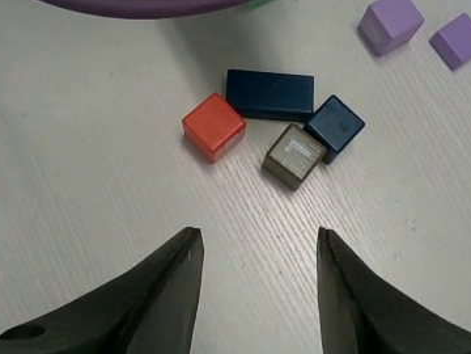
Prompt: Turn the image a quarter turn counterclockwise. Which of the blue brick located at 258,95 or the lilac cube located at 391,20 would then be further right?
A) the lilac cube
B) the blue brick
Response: B

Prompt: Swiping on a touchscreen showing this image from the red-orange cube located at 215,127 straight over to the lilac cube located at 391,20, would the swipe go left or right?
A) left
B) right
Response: B

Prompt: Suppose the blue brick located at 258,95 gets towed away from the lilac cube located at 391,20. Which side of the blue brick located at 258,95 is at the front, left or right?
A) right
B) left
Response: B

